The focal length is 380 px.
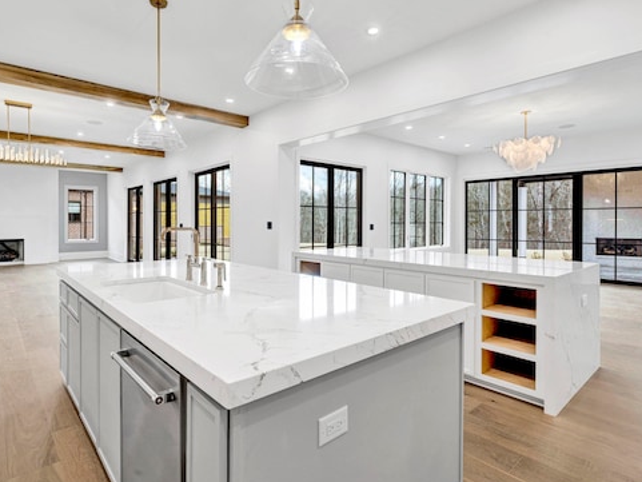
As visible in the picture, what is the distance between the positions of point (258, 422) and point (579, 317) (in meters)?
2.84

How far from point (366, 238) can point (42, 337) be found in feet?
16.0

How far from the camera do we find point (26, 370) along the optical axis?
302 centimetres

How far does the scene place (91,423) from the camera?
202cm

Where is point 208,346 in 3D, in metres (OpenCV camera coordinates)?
(-0.33, 0.31, 1.09)

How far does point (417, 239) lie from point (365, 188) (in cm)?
222

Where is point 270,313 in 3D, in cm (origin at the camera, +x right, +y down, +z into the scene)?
(-21, 28, 150)

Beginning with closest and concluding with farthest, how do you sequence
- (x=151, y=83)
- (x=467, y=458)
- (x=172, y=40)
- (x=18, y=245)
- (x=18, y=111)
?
(x=467, y=458)
(x=172, y=40)
(x=151, y=83)
(x=18, y=111)
(x=18, y=245)

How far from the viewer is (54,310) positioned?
4958 millimetres

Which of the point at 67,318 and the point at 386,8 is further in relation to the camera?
the point at 386,8

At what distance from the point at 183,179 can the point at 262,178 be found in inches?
112

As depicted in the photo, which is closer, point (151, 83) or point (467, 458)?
point (467, 458)

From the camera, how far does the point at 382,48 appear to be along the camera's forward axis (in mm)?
3523

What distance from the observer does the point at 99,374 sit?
1.81 meters

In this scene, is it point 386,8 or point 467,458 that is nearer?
point 467,458

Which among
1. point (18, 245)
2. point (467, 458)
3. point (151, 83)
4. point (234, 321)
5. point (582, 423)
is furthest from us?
point (18, 245)

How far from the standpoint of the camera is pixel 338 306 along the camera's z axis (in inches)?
63.7

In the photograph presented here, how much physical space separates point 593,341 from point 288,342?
10.3ft

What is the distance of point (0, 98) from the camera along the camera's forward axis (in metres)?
4.61

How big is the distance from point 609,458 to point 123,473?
2.44 m

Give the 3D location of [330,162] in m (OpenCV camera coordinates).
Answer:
(0.13, -1.30, 6.17)

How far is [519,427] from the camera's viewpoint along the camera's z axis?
245 centimetres

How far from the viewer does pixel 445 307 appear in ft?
5.35
